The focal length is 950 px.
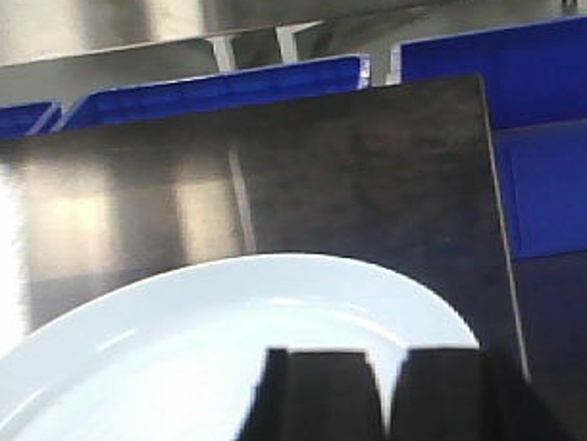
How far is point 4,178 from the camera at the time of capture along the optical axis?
0.561 metres

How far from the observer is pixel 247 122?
1.830 feet

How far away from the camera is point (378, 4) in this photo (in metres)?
0.544

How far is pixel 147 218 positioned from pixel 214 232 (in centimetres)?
4.4

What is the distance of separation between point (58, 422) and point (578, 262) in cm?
87.9

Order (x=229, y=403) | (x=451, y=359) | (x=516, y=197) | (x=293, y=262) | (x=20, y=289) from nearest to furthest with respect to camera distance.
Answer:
(x=451, y=359)
(x=229, y=403)
(x=293, y=262)
(x=20, y=289)
(x=516, y=197)

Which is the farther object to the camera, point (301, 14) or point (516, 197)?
point (516, 197)

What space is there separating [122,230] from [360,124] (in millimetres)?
141

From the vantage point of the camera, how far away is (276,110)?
0.567 m

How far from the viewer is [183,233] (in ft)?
1.484

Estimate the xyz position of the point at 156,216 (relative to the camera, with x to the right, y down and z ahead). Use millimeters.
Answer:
(-65, -2, 474)

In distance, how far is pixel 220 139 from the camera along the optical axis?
21.46 inches

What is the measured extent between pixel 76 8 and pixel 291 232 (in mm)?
224

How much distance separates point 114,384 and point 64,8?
299 mm

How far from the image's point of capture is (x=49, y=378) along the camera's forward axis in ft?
1.115

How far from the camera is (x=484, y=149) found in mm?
465

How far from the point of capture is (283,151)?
509 millimetres

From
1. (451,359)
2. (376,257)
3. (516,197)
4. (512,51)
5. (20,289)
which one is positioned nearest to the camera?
(451,359)

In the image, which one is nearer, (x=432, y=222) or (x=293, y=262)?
(x=293, y=262)

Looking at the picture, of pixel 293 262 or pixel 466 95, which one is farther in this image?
pixel 466 95

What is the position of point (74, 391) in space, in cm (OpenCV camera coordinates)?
(-7.3, 5.7, 33.9)

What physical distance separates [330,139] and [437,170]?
0.256 feet

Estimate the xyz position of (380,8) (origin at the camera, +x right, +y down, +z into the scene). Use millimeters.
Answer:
(49, -121, 545)
